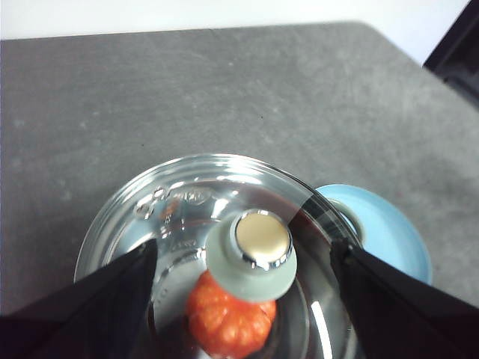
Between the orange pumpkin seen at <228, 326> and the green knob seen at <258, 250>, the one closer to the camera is the green knob.
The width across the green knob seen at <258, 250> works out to 6.4 centimeters.
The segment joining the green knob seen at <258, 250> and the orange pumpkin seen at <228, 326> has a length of 7.8 centimeters.
